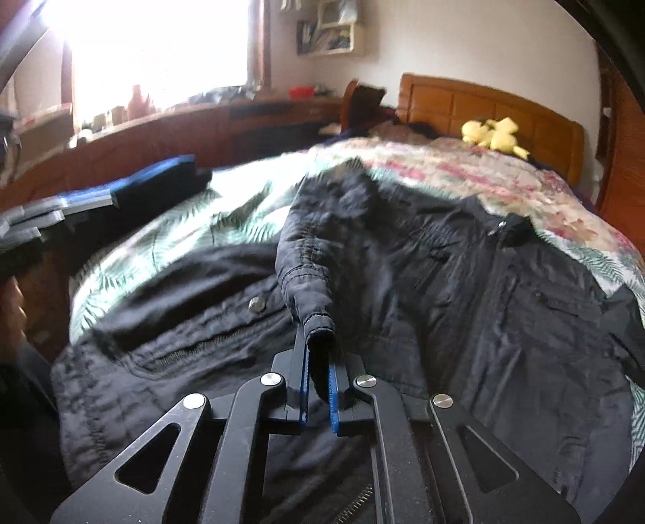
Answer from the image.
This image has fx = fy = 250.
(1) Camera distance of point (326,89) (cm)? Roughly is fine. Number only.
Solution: 181
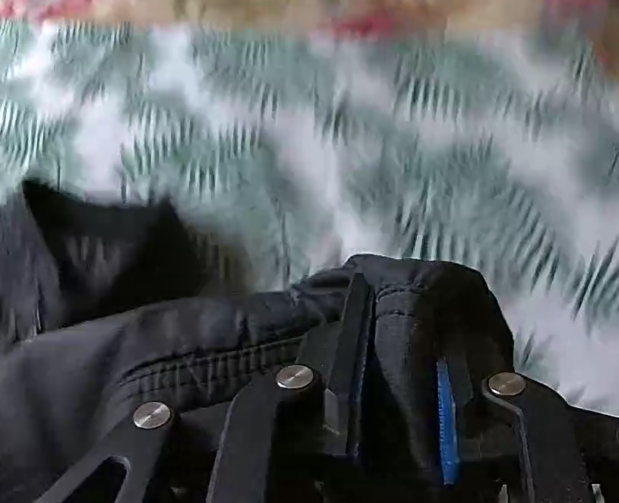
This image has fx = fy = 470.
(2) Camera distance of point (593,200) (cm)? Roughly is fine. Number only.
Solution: 34
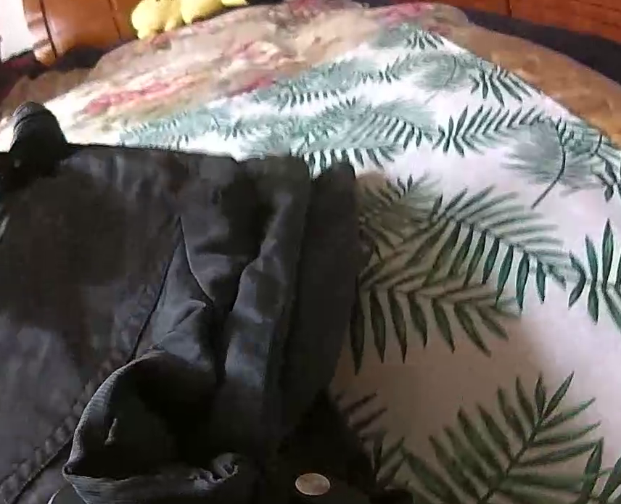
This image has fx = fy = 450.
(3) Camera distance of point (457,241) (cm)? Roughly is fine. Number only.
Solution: 26
